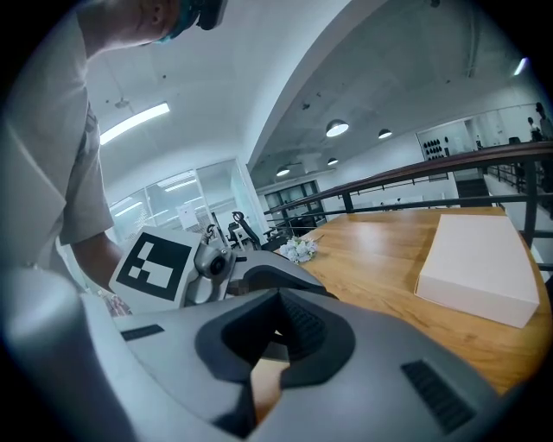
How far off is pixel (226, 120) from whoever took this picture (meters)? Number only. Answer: 2.27
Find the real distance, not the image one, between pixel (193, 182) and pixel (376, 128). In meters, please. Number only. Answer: 5.61
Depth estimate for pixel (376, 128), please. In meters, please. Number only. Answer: 3.15
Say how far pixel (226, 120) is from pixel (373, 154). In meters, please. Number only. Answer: 5.05
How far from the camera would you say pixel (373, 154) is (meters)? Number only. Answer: 3.97
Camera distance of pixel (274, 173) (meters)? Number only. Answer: 4.78
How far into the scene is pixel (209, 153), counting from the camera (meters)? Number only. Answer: 2.27
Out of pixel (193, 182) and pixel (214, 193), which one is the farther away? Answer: pixel (214, 193)
